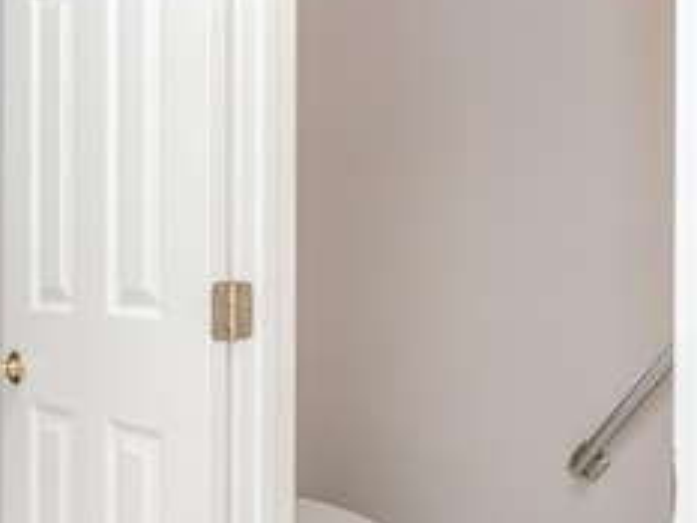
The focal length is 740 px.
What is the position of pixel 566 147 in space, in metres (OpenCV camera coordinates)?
(0.53, -0.29, 1.98)

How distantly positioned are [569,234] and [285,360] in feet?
3.32

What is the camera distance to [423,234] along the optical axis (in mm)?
2286

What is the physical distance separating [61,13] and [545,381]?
1.47m

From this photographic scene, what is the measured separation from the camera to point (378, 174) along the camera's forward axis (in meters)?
2.41

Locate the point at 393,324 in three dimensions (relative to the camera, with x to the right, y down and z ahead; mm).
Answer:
(121, 197, 2376)

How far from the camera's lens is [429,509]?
7.41 feet

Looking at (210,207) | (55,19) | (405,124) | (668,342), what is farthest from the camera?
(405,124)

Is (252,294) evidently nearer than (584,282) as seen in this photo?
Yes

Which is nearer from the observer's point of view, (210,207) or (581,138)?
(210,207)

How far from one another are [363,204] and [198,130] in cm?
135

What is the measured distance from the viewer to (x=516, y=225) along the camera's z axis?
208 centimetres

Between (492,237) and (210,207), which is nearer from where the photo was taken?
(210,207)

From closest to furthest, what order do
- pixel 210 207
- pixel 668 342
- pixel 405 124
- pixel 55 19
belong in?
pixel 210 207
pixel 55 19
pixel 668 342
pixel 405 124

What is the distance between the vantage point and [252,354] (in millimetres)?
1182

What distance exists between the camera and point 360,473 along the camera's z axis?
8.05ft

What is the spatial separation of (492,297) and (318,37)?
3.67 feet

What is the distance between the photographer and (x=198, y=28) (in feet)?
3.69

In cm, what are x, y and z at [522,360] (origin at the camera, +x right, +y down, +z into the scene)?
(44, 26, 207)

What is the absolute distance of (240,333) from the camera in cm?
115

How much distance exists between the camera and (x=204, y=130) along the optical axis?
3.69ft

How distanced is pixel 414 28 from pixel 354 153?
431mm

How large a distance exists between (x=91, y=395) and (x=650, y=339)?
4.24 ft
